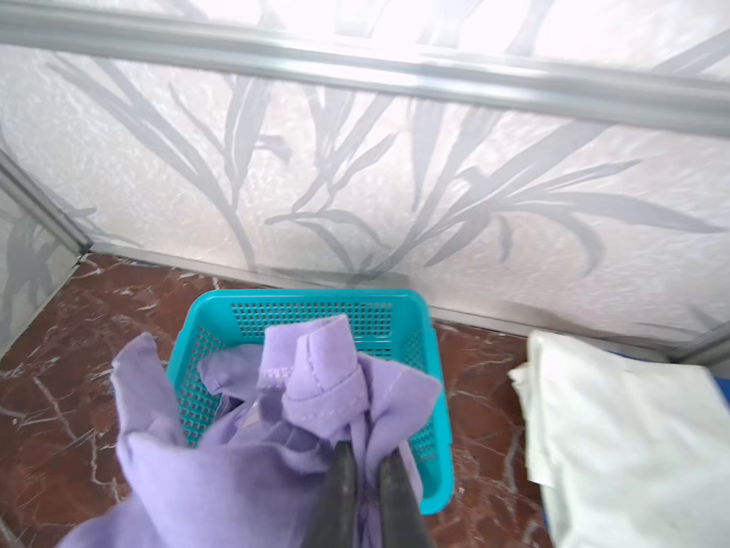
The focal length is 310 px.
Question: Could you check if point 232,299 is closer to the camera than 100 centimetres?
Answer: Yes

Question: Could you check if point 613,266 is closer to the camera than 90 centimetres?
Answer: Yes

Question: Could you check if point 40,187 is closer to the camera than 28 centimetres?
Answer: No

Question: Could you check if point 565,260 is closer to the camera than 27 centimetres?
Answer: No

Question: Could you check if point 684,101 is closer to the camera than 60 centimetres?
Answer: Yes

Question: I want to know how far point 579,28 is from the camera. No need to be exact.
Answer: The depth is 26 centimetres.

